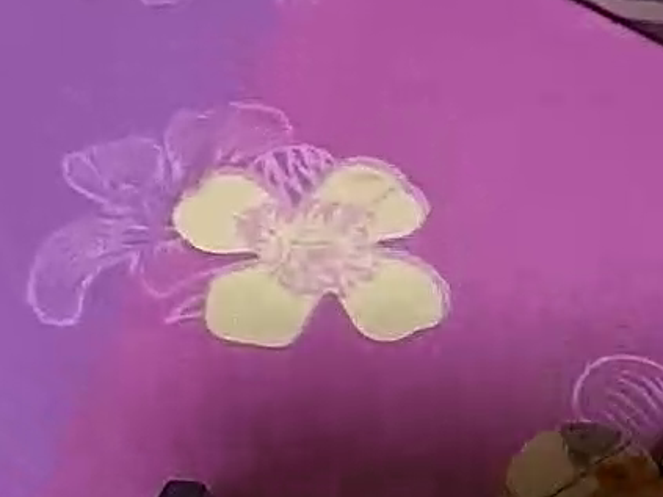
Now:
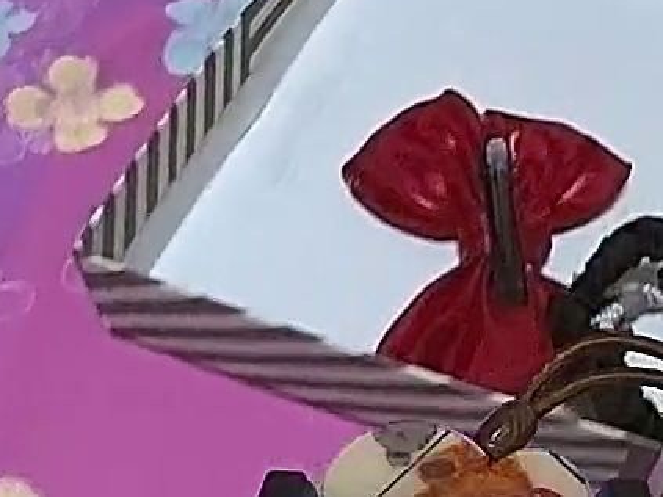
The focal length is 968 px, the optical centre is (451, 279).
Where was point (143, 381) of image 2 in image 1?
[593, 61]
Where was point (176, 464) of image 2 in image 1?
[644, 187]
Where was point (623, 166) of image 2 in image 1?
out of view
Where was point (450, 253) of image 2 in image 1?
out of view
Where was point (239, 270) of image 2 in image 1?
out of view
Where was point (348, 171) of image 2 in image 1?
out of view
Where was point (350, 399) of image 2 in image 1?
out of view
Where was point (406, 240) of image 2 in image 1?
out of view
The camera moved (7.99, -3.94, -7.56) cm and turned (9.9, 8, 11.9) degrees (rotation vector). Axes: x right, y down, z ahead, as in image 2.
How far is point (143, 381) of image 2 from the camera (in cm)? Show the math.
In image 1: (593, 61)
Lens distortion: too large to triangulate
Estimated depth: about 25.4 cm
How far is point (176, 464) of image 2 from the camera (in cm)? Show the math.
In image 1: (644, 187)
Lens distortion: too large to triangulate
Estimated depth: about 24.0 cm
